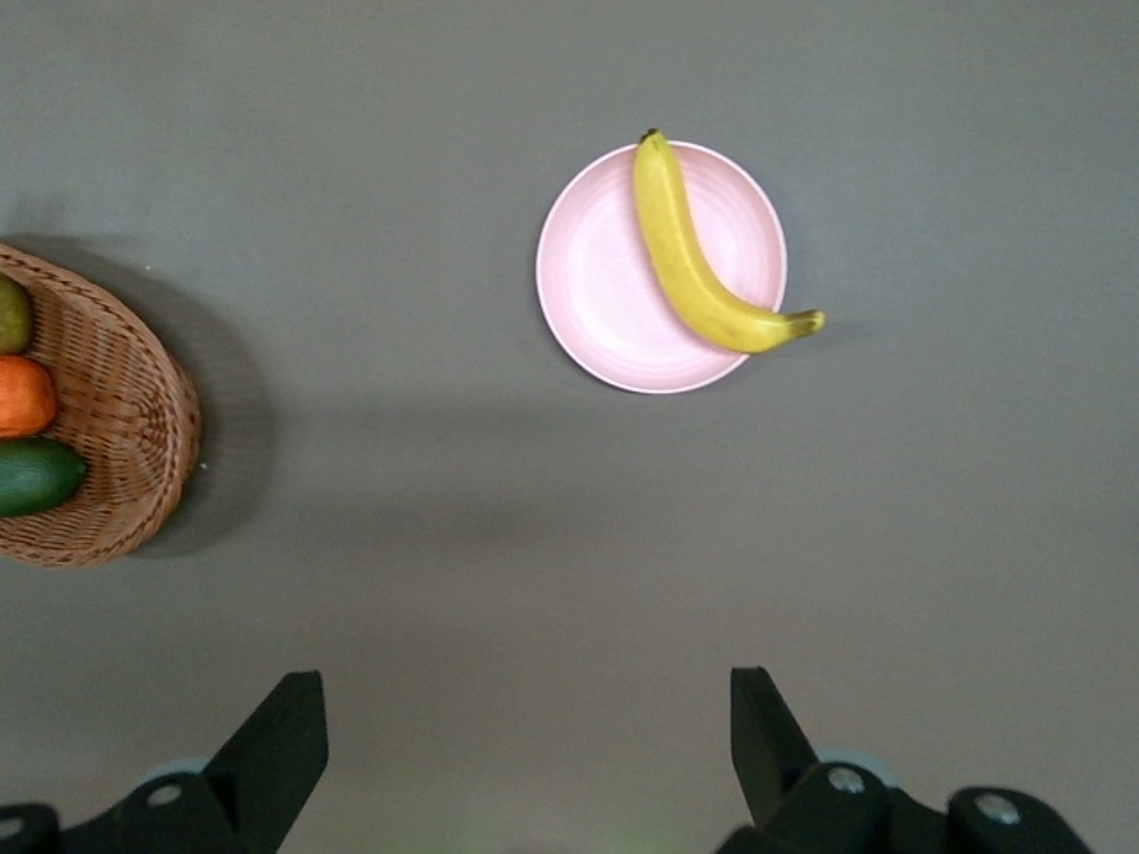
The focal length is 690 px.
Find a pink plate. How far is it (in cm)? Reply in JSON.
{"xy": [607, 310], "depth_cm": 56.4}
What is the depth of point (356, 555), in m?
0.622
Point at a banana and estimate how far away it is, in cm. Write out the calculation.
Position in the image: (709, 310)
Edge pixels: (634, 185), (777, 344)
Size in the image = sqrt((777 - 634)^2 + (344 - 185)^2) = 214 px
Actual size: about 16.3 cm
Distance from the camera = focal length * actual size / size in the image = 690 * 16.3 / 214 = 52.6 cm
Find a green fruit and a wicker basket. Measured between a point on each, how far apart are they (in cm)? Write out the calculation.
Green fruit: pixel (41, 470), depth: about 55.2 cm
Wicker basket: pixel (129, 417), depth: about 58.4 cm
Gap across the image: about 6.7 cm
Depth gap = 58.4 - 55.2 = 3.2 cm
Total distance = sqrt(gap across the image^2 + depth gap^2) = sqrt(6.7^2 + 3.2^2) = 7.4 cm
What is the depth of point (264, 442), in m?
0.608
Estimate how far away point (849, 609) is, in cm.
60.6
